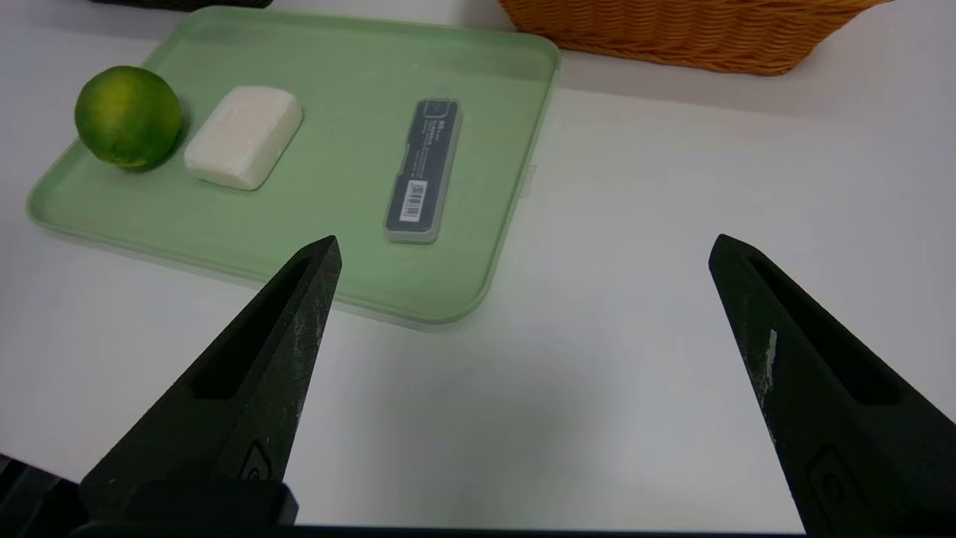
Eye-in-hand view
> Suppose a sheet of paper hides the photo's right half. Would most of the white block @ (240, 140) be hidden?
no
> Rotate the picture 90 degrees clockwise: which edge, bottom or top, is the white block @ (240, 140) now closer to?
top
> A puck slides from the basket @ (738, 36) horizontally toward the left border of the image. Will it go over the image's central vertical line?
yes
